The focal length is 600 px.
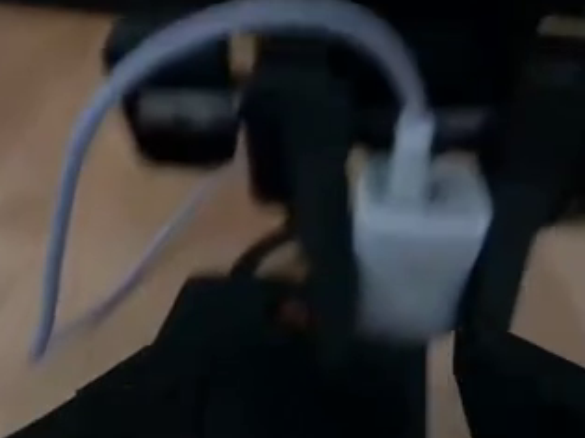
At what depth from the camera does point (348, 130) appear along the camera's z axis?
0.148 meters

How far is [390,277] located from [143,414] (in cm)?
7.7

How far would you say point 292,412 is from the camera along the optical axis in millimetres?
196

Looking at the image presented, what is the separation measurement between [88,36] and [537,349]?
1.593ft

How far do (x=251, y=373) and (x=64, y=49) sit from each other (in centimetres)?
36.0

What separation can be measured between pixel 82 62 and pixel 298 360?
1.099 ft

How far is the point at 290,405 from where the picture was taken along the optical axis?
7.77 inches

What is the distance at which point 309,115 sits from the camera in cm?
15.0

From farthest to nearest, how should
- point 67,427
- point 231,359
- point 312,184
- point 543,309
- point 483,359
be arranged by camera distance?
point 543,309 > point 231,359 > point 312,184 > point 483,359 > point 67,427

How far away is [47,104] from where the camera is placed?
1.295 feet

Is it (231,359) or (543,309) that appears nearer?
(231,359)

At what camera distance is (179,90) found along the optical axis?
0.160 meters

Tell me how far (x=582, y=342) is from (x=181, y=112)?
21.3 centimetres

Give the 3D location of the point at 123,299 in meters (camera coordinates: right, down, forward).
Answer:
(-0.074, 0.035, 0.260)

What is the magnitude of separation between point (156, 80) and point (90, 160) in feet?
0.684

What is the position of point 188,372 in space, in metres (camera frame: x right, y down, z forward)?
(-0.015, 0.022, 0.086)

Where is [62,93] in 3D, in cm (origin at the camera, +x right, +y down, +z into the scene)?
(-15.8, -8.6, 40.9)

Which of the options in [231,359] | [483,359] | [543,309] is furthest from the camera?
[543,309]

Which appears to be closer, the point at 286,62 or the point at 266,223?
the point at 286,62

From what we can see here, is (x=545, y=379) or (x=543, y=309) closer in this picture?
(x=545, y=379)

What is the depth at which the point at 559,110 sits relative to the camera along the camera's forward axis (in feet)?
0.504

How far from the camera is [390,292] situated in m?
0.136

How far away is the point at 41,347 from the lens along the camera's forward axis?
230 mm
